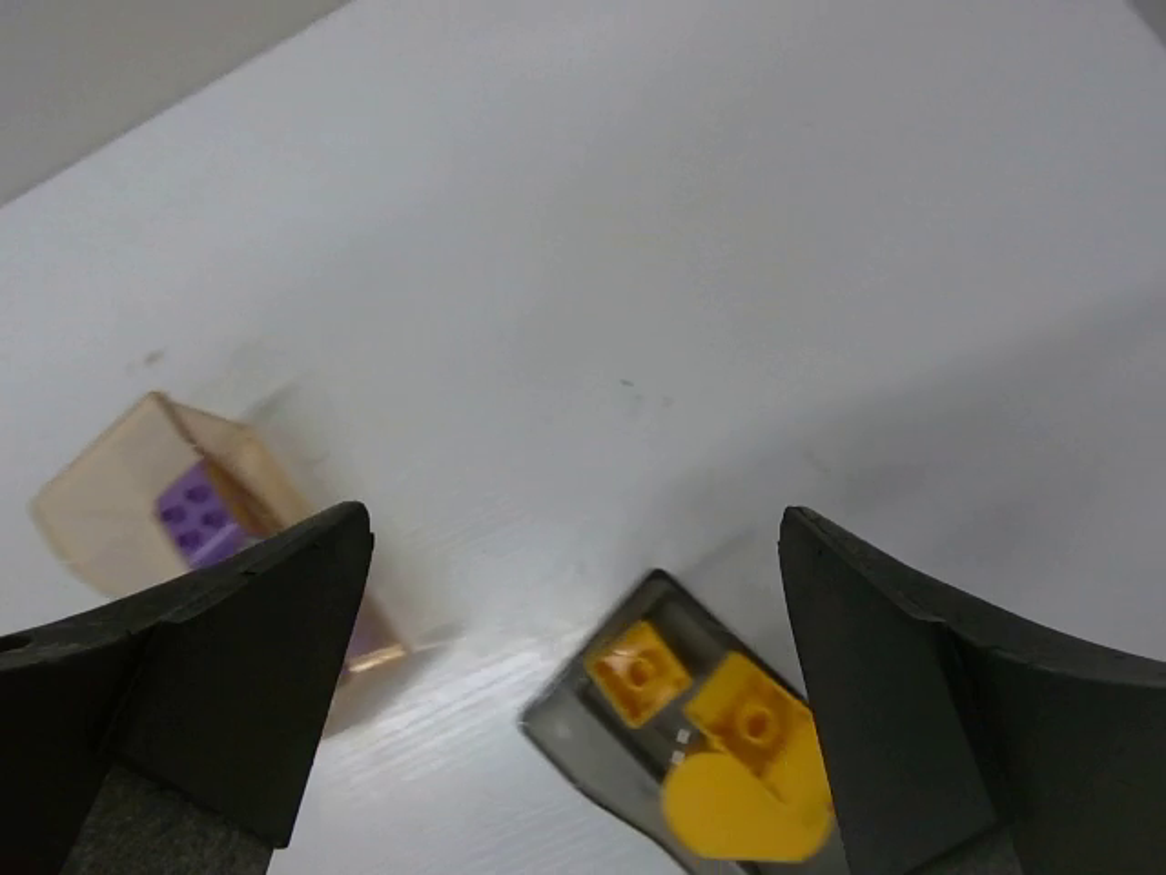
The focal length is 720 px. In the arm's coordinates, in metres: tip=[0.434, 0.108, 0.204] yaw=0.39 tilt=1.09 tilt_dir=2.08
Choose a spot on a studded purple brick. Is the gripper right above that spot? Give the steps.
Studded purple brick: at (195, 518)
Going straight down, the gripper lands at: (680, 556)
Error right in the image ≈ -0.225 m
Error up in the image ≈ 0.017 m
Image right, in the arm's axes = (cos(yaw), sin(yaw)) = (cos(0.39), sin(0.39)) = (0.925, 0.380)
Image up, in the arm's axes = (-sin(yaw), cos(yaw)) = (-0.380, 0.925)
Move = error right × image right + error up × image up = -0.225 × (0.925, 0.380) + 0.017 × (-0.380, 0.925) = (-0.215, -0.070) m
Goal = tip + move = (0.434, 0.108) + (-0.215, -0.070) = (0.219, 0.038) m
Length of the move = √((-0.215)² + (-0.070)²) = 0.226 m
Lined up (within 0.02 m)? 0.226 ≥ 0.02, so no
